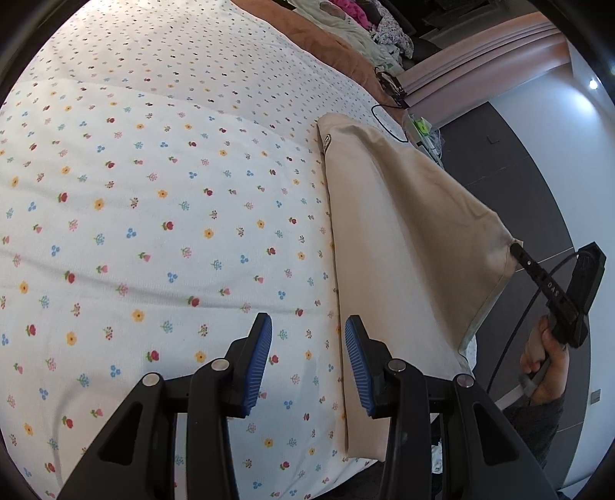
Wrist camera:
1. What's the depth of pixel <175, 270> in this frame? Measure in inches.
5.2 inches
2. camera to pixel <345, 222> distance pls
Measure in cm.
23.6 centimeters
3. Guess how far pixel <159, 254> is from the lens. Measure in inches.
5.0 inches
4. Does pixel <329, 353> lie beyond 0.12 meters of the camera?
yes
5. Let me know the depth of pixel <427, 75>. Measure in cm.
101.3 centimeters
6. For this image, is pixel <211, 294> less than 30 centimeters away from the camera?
yes
